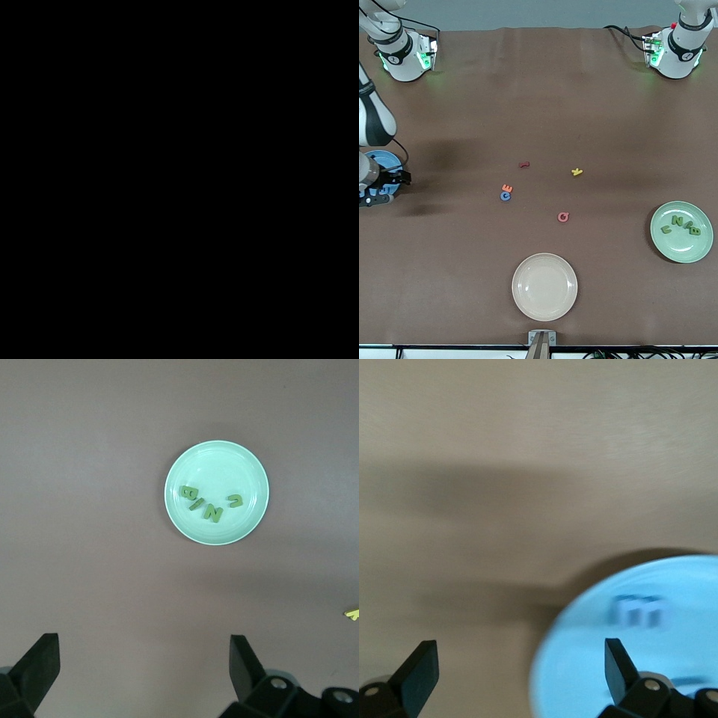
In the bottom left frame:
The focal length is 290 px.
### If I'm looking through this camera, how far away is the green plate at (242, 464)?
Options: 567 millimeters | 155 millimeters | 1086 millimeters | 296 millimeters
567 millimeters

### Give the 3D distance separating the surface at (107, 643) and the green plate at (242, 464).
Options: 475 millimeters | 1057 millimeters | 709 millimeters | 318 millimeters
475 millimeters

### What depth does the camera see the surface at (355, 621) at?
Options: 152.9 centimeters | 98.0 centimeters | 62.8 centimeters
62.8 centimeters

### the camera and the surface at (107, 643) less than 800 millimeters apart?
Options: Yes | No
Yes

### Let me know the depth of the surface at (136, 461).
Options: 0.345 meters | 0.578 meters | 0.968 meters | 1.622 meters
0.578 meters

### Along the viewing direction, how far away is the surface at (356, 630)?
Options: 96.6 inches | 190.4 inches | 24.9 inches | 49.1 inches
24.9 inches

